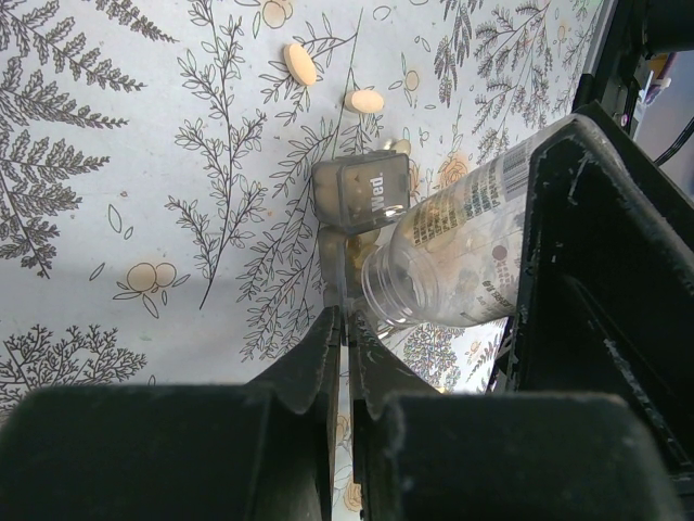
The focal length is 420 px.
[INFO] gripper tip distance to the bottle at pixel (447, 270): 4 centimetres
